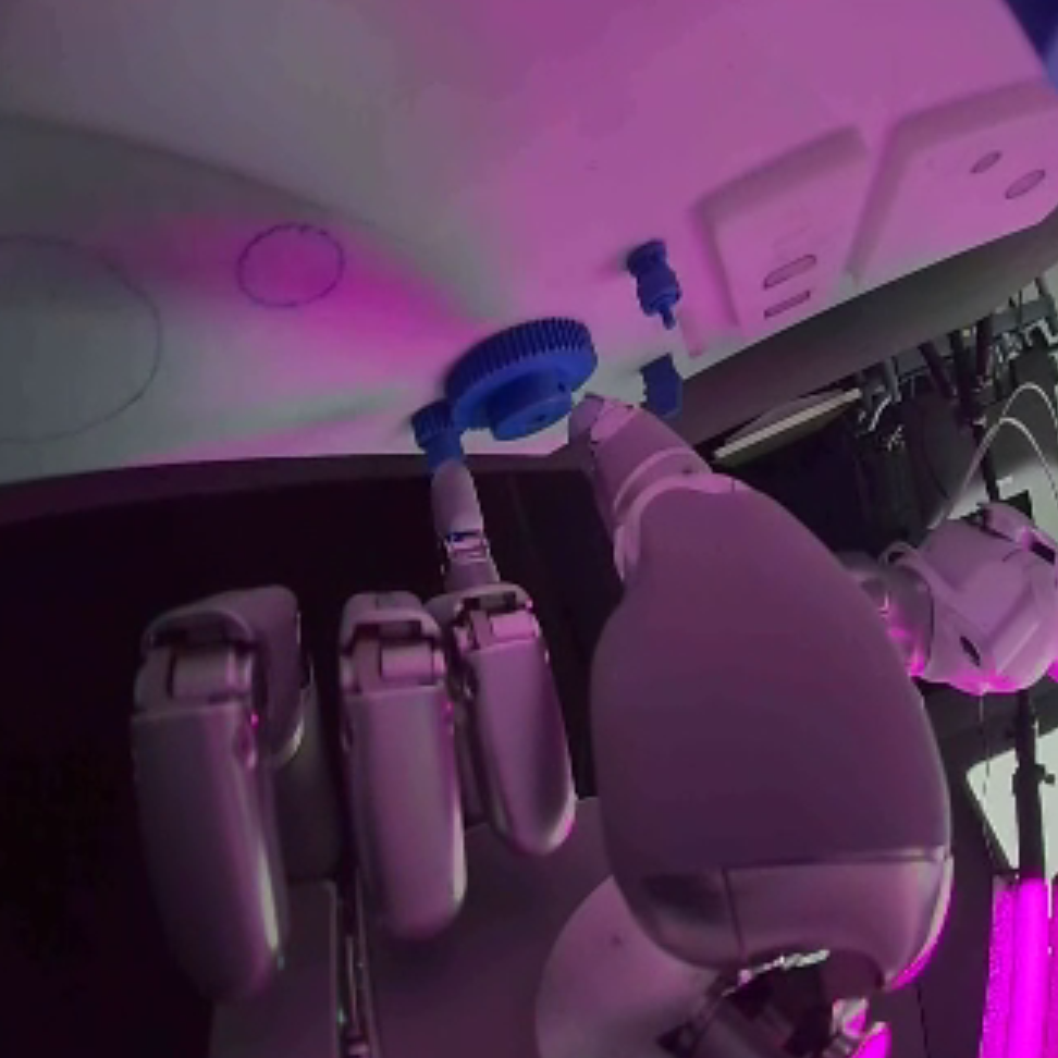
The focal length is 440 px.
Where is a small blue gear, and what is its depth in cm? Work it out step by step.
Location: (524, 380)
Edges: (450, 416), (594, 345)
Span in the image = sqrt((594 - 450)**2 + (416 - 345)**2) = 161 px
True span ~ 5.8 cm
Depth = focal length * true span / span in the image = 440 * 5.8 / 161 = 15.9 cm
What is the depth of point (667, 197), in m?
0.102
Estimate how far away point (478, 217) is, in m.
0.086
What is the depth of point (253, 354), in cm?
9.1
